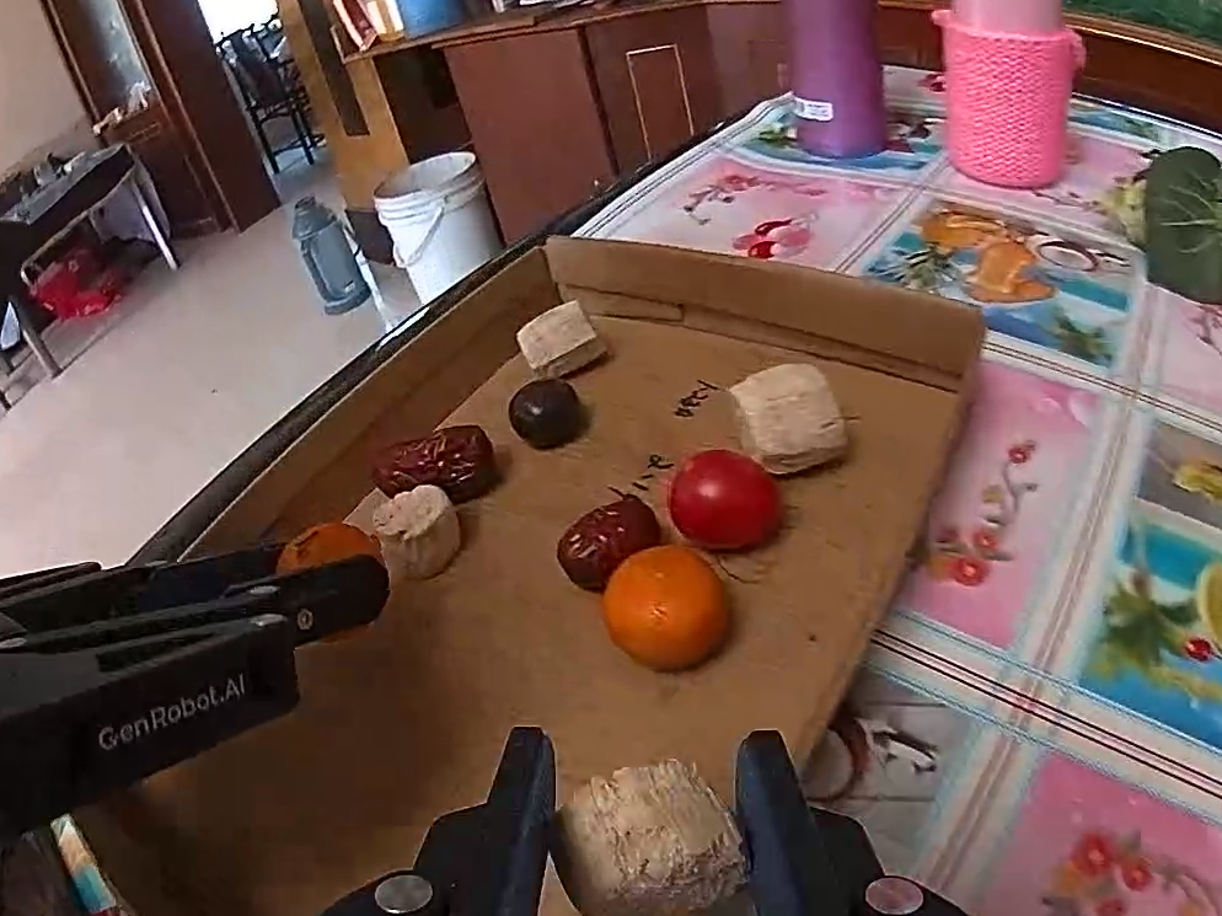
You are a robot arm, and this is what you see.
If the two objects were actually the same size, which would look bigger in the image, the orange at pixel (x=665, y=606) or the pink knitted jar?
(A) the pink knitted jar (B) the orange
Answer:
B
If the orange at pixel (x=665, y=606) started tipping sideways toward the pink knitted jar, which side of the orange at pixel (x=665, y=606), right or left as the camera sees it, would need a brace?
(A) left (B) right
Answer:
B
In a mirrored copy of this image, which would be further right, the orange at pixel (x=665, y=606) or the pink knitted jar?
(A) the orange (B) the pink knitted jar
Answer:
A
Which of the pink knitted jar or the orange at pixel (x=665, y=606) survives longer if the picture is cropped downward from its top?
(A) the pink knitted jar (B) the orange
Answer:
B
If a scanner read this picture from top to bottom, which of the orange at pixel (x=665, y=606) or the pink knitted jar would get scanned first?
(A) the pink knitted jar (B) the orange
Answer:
A
